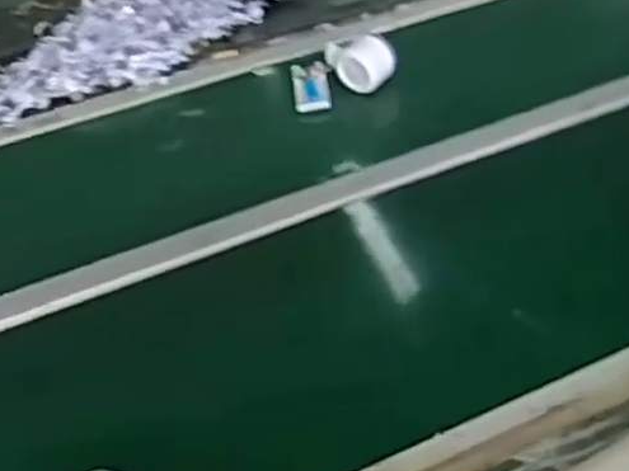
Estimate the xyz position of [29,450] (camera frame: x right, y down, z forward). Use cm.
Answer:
(-26.2, 20.5, 81.1)

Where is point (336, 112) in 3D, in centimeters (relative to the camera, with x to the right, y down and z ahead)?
(3.1, -14.9, 96.7)

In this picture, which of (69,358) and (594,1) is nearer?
(69,358)

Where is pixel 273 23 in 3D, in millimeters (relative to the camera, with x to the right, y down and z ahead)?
(-52, -312, 1192)

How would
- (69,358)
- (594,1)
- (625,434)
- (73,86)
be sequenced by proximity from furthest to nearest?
(594,1) → (73,86) → (69,358) → (625,434)

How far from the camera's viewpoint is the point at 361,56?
37.12 inches

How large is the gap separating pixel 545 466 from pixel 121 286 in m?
0.47

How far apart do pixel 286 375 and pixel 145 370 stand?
0.14m

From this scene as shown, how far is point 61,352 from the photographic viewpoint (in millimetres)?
814

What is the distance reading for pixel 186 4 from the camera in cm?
118.4

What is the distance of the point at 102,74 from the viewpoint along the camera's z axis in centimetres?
106.8

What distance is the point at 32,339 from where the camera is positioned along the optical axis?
0.80 m

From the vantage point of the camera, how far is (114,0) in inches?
45.50

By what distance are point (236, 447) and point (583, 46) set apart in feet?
2.72

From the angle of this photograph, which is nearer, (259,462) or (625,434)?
(625,434)

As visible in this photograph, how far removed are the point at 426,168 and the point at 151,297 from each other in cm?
31.9

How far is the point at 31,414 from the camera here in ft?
2.65

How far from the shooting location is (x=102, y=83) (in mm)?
1071

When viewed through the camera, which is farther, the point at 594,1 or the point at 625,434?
the point at 594,1

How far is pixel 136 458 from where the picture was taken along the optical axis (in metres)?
0.84

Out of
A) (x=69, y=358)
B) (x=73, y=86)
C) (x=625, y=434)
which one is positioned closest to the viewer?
(x=625, y=434)

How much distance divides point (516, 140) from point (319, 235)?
0.24 m

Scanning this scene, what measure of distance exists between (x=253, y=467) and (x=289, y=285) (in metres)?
0.20
